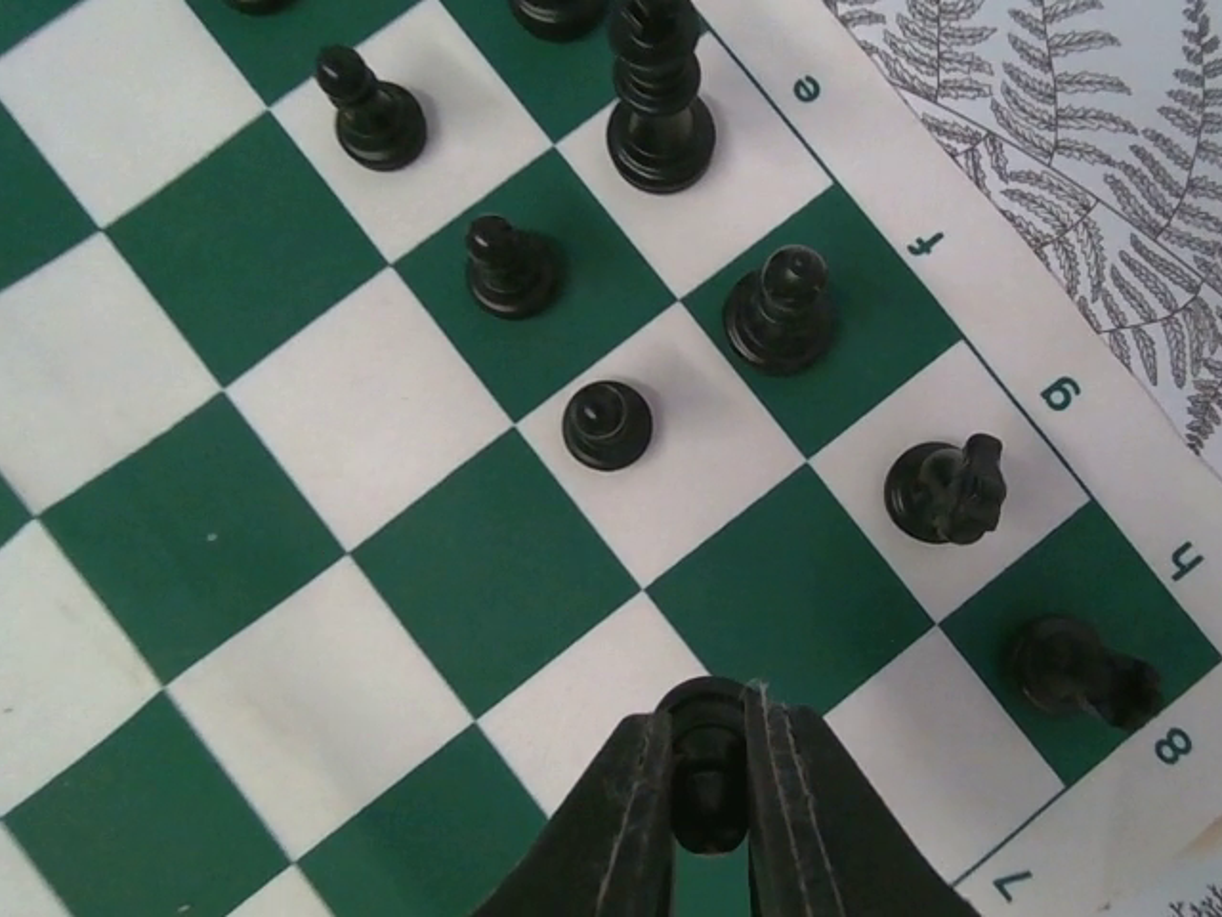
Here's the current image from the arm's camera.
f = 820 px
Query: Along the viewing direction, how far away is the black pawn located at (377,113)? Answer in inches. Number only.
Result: 5
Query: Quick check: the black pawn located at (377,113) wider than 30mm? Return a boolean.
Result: False
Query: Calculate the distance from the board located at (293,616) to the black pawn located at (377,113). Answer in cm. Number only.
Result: 9
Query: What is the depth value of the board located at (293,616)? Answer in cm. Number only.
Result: 14
